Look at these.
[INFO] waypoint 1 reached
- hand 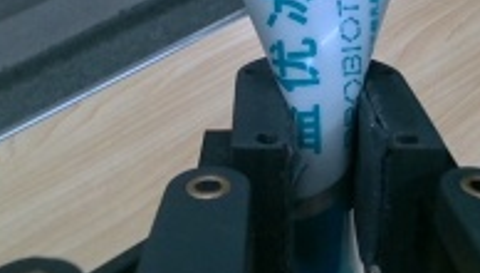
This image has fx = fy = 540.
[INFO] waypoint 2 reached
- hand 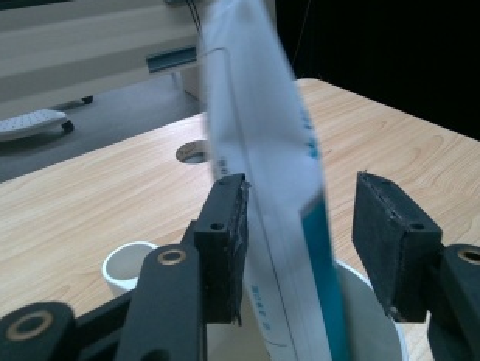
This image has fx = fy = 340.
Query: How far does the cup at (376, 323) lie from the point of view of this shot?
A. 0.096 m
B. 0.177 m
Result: A.
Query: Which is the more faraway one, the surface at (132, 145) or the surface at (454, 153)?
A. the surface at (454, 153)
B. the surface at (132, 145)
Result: B.
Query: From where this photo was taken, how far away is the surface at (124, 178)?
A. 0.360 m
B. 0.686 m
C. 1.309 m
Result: A.
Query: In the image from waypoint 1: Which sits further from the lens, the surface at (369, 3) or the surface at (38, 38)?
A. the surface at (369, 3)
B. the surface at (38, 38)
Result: B.
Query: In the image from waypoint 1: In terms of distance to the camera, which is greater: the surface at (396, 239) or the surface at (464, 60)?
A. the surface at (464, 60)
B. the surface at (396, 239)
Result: A.
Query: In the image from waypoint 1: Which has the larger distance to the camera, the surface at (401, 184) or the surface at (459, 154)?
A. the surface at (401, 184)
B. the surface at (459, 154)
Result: B.
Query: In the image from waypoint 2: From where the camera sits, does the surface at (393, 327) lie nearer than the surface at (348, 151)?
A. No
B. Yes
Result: B.
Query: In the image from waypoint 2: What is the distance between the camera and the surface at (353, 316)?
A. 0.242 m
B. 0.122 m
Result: B.
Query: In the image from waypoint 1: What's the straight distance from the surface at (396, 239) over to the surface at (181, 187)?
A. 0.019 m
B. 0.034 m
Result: B.
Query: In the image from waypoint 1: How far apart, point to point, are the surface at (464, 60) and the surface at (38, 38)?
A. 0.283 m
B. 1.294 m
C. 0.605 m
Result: B.
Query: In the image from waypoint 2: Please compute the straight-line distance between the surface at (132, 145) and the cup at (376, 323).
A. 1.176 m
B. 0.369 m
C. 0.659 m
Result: B.
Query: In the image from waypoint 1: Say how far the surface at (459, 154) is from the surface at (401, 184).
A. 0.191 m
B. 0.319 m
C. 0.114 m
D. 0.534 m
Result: B.
